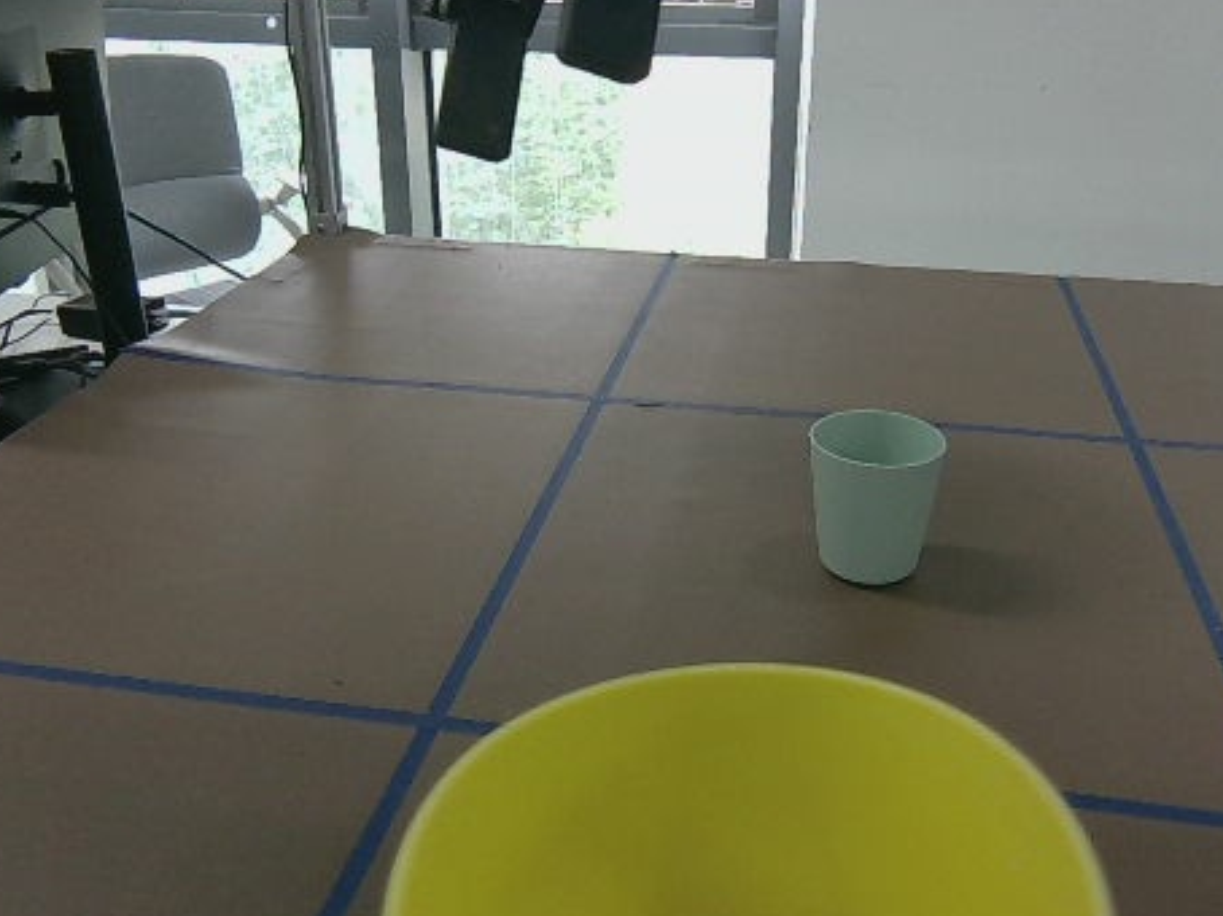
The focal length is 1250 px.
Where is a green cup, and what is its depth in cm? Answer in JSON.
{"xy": [874, 456], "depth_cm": 75.6}
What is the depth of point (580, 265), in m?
1.293
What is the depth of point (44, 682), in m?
0.632
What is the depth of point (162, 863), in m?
0.520
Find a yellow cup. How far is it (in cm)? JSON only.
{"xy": [569, 847], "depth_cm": 18.3}
